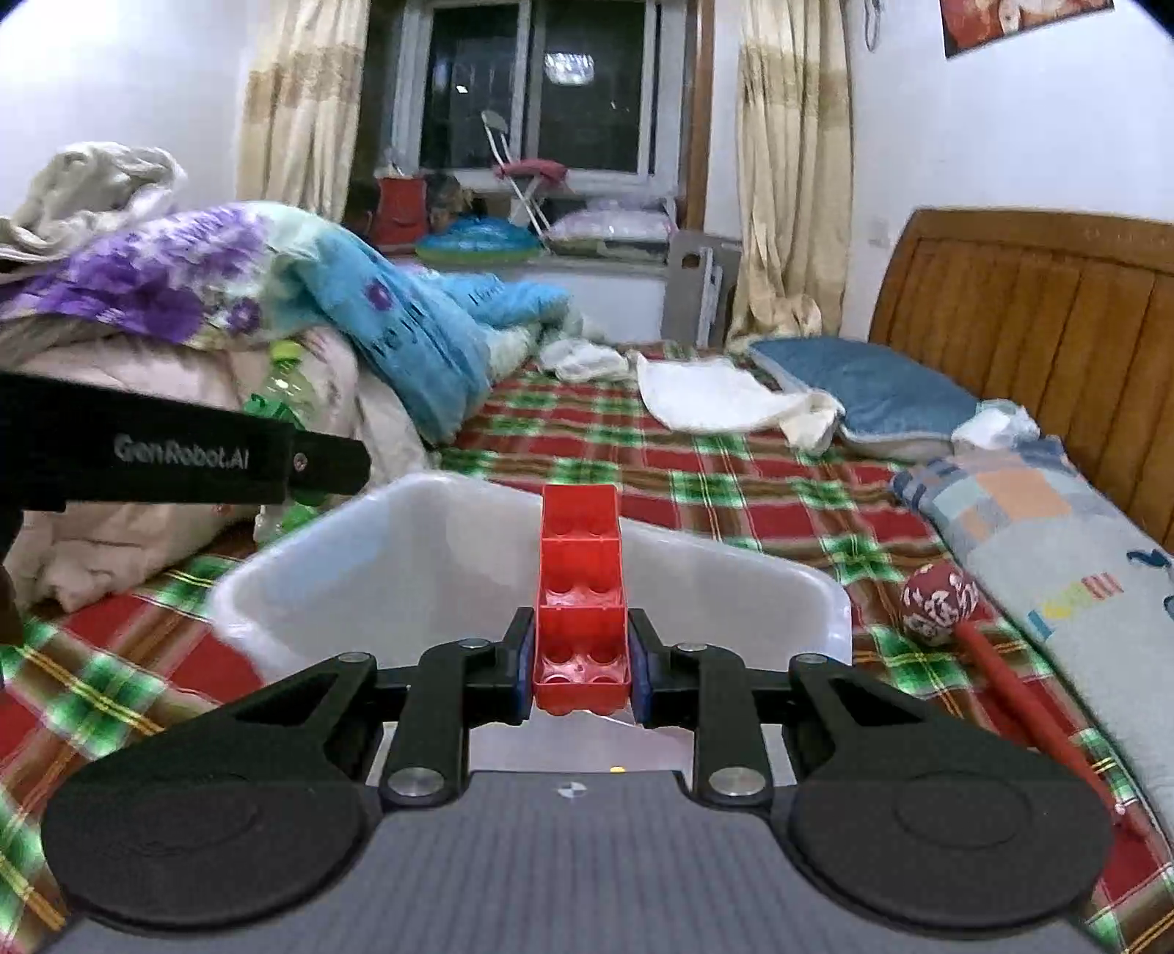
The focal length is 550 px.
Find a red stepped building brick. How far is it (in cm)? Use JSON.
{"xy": [580, 588], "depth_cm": 13.6}
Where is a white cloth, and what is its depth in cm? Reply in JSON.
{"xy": [720, 395], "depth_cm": 96.4}
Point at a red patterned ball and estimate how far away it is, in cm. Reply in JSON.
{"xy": [940, 602], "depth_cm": 38.1}
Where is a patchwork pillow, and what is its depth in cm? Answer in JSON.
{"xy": [1043, 544], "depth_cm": 44.1}
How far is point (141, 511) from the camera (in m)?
0.38
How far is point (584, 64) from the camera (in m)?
2.07
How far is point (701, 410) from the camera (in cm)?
90.6
